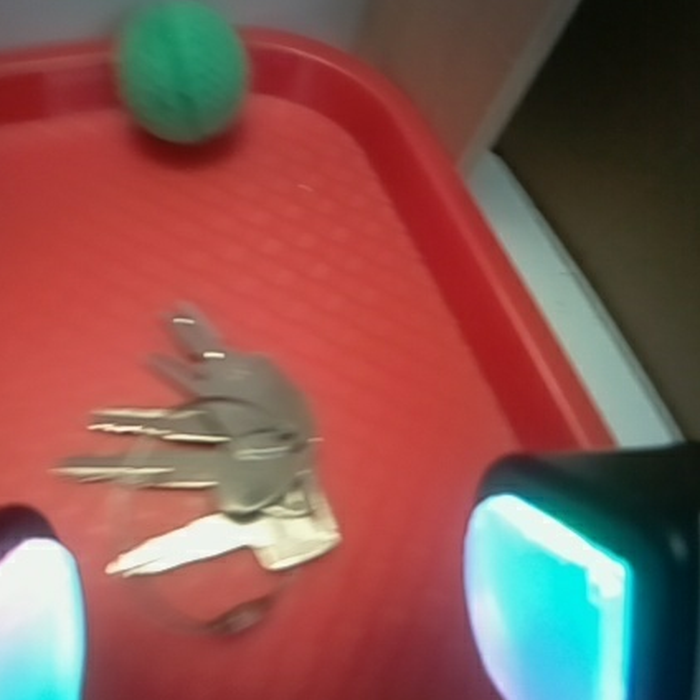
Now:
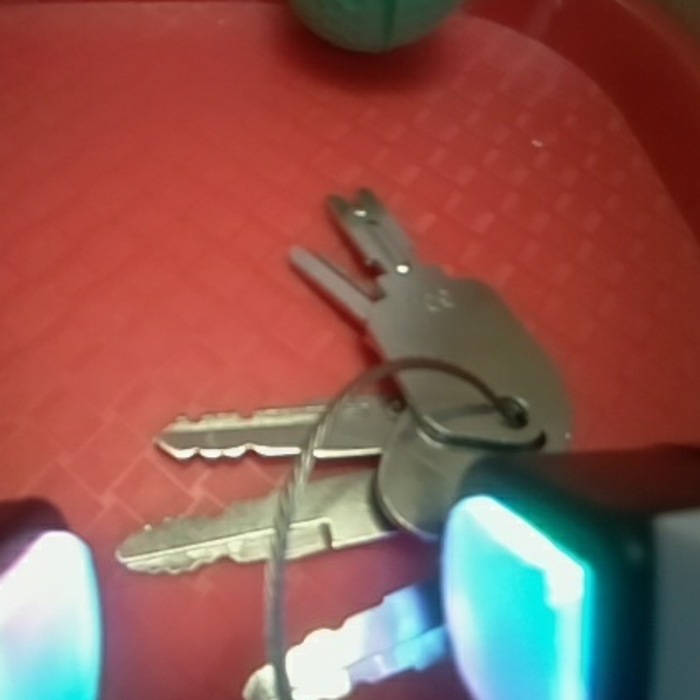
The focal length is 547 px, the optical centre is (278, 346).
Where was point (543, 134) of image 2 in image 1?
[307, 178]
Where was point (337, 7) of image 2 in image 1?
[155, 122]
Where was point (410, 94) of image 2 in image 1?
[217, 165]
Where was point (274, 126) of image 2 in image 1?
[128, 202]
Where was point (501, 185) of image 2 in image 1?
[279, 218]
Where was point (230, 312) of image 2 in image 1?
[112, 325]
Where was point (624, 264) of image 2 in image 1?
[361, 256]
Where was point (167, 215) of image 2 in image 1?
[66, 272]
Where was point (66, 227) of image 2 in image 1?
[5, 288]
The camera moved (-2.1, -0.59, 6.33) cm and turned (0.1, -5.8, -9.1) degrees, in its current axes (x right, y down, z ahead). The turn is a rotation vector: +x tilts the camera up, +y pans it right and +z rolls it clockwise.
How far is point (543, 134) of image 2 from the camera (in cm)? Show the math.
Same point in image 1: (307, 178)
Lens distortion: too large to triangulate
Depth by eye ≈ 11.6 cm
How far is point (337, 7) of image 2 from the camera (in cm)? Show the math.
Same point in image 1: (155, 122)
Lens distortion: too large to triangulate
Depth by eye ≈ 10.2 cm
